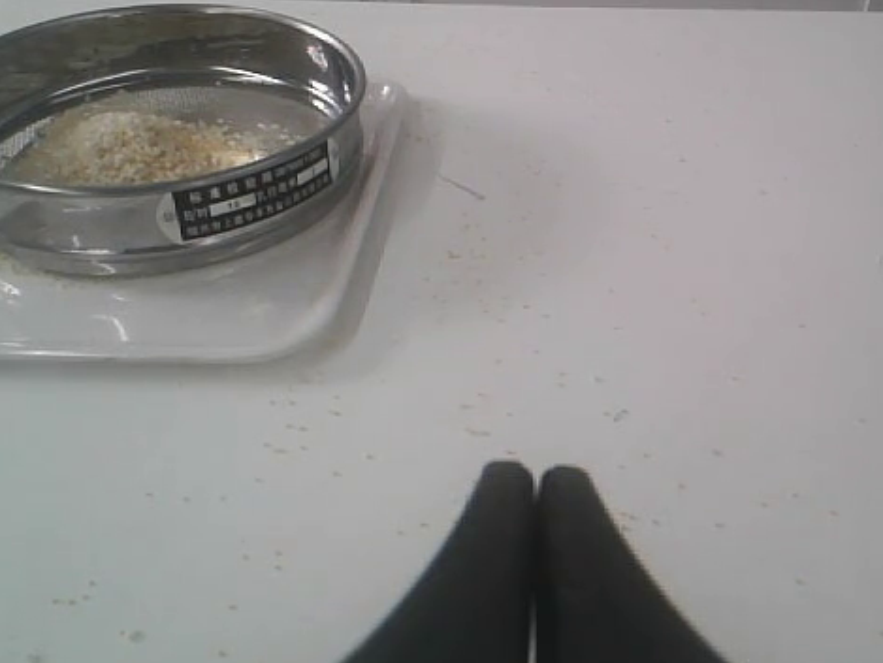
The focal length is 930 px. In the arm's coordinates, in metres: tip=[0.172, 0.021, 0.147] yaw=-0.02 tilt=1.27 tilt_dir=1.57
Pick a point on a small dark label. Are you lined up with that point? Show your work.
Small dark label: pixel (253, 187)
Where the gripper would land if lowered vertically: below the picture
Offset right in the picture: about -0.130 m
Offset up in the picture: about 0.279 m
Picture right, in the arm's axes = (cos(yaw), sin(yaw)) = (cos(-0.02), sin(-0.02)) = (1.000, -0.020)
Picture up, in the arm's axes = (-sin(yaw), cos(yaw)) = (0.020, 1.000)
Move = offset right * picture right + offset up * picture up = -0.130 * (1.000, -0.020) + 0.279 * (0.020, 1.000) = (-0.124, 0.282) m
Goal = tip + move = (0.172, 0.021) + (-0.124, 0.282) = (0.048, 0.303) m
Distance to move = sqrt((-0.124)^2 + 0.282^2) = 0.308 m
Lined up (within 0.02 m)? 0.308 >= 0.02, so no
